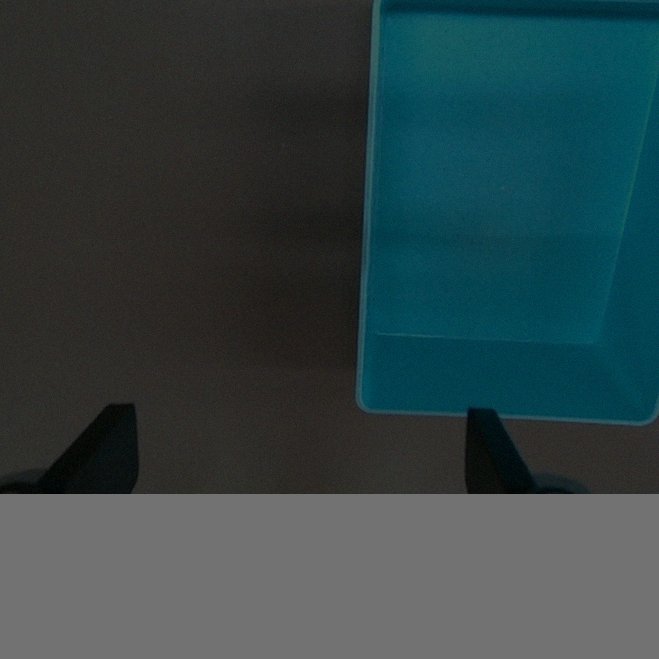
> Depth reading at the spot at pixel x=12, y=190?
Roughly 50.4 centimeters.
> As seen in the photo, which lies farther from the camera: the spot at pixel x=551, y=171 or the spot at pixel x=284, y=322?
The spot at pixel x=284, y=322.
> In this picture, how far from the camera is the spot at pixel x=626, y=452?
Roughly 57.9 centimeters.
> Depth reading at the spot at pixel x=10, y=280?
Roughly 54.2 centimeters.
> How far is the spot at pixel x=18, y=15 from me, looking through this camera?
Roughly 44.4 centimeters.
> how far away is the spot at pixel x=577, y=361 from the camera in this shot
Roughly 50.9 centimeters.
